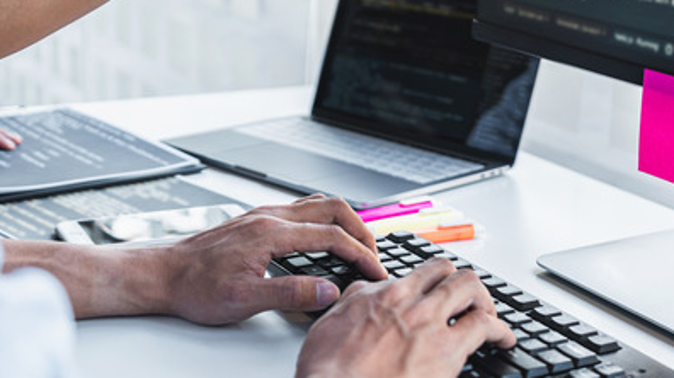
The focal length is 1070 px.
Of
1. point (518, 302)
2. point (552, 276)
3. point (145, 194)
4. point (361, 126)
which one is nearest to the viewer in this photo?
point (518, 302)

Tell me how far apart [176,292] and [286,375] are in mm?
136

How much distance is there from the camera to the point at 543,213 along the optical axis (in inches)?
42.8

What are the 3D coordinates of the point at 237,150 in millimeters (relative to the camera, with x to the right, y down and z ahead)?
(-117, -45, 1282)

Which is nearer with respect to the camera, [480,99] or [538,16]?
[538,16]

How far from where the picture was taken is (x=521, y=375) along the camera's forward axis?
67 centimetres

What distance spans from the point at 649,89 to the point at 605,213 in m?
0.24

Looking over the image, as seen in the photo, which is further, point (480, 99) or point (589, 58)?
point (480, 99)

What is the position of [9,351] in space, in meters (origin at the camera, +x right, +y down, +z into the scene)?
(-0.11, 0.06, 0.39)

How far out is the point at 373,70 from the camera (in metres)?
1.37

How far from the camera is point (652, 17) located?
2.79 feet

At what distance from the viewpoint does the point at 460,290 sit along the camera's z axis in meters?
0.71

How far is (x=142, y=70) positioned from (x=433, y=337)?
2.71 meters

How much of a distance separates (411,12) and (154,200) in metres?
0.43

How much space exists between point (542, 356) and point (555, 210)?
16.8 inches

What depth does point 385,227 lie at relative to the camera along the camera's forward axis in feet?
3.35

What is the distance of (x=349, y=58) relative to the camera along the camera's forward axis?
1.40 meters

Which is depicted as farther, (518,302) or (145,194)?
(145,194)

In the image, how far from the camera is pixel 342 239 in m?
0.84

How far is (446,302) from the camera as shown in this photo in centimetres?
70

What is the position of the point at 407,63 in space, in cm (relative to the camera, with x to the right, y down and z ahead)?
(9, -16, 133)

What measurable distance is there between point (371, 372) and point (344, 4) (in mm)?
860

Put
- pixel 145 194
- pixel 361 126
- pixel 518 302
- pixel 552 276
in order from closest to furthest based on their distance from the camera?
pixel 518 302
pixel 552 276
pixel 145 194
pixel 361 126
